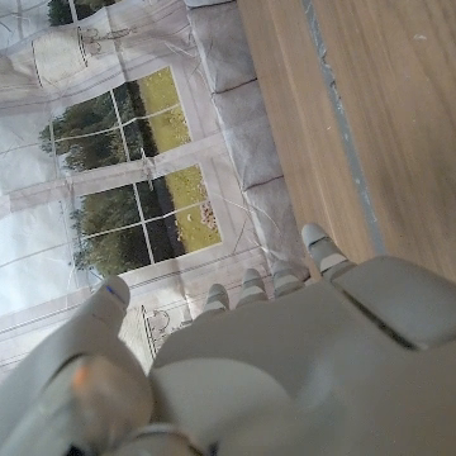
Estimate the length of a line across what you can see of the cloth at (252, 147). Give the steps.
Actual size ≈ 17.4 cm
Opposite edges: (234, 89), (263, 181)
Apparent size = √((263 - 234)² + (181 - 89)²) = 96 px
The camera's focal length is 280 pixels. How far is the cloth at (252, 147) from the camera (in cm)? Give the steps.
Distance from the camera = focal length × actual size / apparent size = 280 × 17.4 / 96 = 50.8 cm
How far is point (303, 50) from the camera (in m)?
0.288
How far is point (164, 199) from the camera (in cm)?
51.5
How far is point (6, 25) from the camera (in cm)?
63.0
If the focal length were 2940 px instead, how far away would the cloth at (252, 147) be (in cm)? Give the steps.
Distance from the camera = focal length × actual size / apparent size = 2940 × 17.4 / 96 = 532.9 cm
